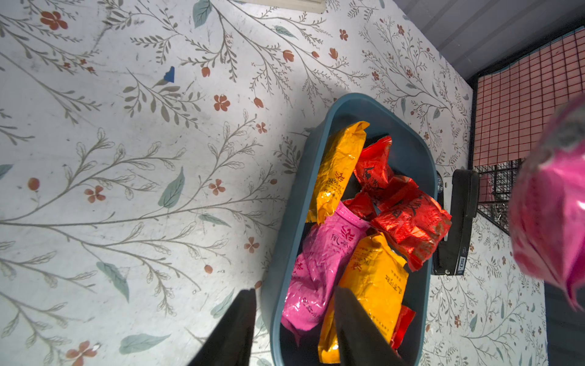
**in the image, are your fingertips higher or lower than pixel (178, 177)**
In the image, the fingertips appear lower than pixel (178, 177).

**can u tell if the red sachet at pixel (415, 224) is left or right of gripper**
Right for the red sachet at pixel (415, 224).

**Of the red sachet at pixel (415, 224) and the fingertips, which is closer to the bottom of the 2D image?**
The fingertips are closer to the bottom edge than the red sachet at pixel (415, 224).

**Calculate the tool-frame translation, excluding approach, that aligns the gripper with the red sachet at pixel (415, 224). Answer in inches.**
It's 4.6 in right and 1.3 in down in the gripper's frame.

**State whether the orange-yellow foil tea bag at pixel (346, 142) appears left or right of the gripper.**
From what I can see, right.

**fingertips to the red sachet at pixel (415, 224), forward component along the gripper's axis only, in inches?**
3.8 in in the pointing direction.

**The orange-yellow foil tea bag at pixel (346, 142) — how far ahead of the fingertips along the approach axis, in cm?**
Close to 12.9 cm.

